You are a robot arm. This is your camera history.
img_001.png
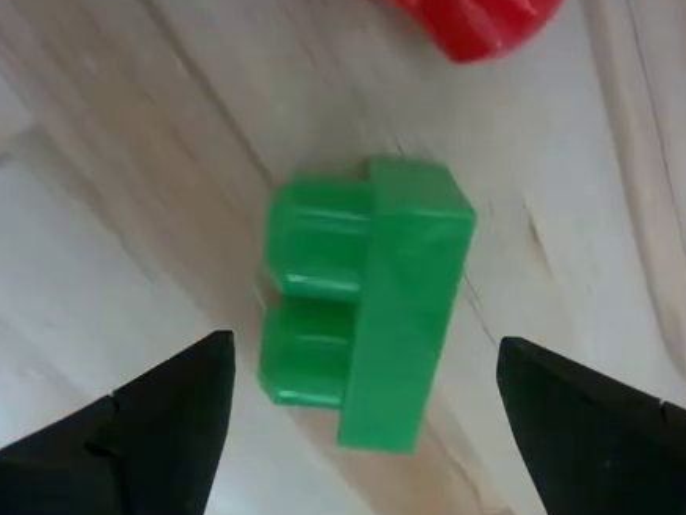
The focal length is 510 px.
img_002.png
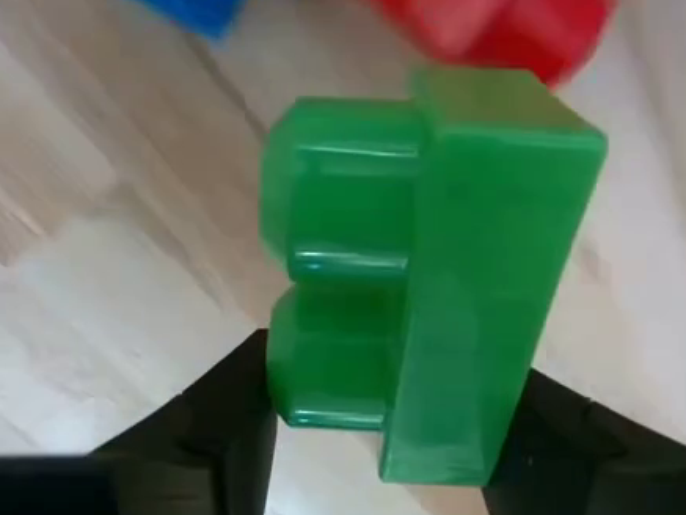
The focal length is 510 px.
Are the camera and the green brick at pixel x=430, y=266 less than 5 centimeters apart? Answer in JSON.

{"answer": false}

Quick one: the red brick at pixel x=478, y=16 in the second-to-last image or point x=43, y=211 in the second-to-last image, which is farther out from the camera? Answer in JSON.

{"answer": "point x=43, y=211 in the second-to-last image"}

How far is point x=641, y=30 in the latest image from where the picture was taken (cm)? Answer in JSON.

{"answer_cm": 11.3}

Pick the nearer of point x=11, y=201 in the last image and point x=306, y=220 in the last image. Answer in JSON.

{"answer": "point x=306, y=220 in the last image"}

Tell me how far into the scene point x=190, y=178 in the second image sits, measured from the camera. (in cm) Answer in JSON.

{"answer_cm": 12.2}

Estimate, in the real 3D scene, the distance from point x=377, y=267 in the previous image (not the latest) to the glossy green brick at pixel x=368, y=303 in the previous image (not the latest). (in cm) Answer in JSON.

{"answer_cm": 0.8}

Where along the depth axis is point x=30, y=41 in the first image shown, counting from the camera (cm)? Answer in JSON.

{"answer_cm": 9.9}

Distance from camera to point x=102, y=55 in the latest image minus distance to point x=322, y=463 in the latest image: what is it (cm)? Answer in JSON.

{"answer_cm": -6.0}

